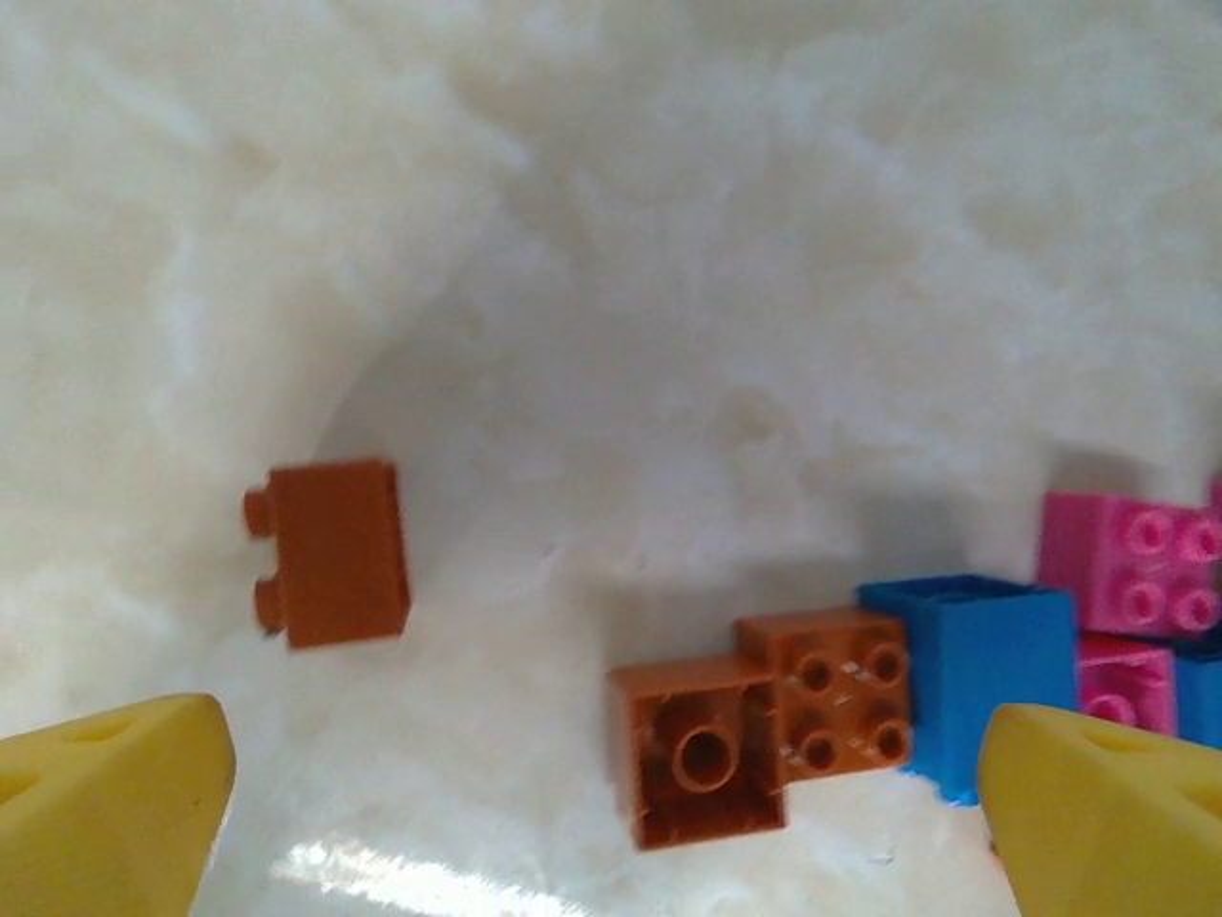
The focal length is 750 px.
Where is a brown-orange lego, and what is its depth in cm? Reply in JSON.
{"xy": [337, 591], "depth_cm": 12.7}
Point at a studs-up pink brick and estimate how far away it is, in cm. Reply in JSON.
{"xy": [1135, 562], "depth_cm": 17.2}
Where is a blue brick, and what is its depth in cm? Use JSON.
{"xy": [990, 640], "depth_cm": 15.1}
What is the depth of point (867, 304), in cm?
18.2
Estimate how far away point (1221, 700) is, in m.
0.162
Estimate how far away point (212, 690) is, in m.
0.152
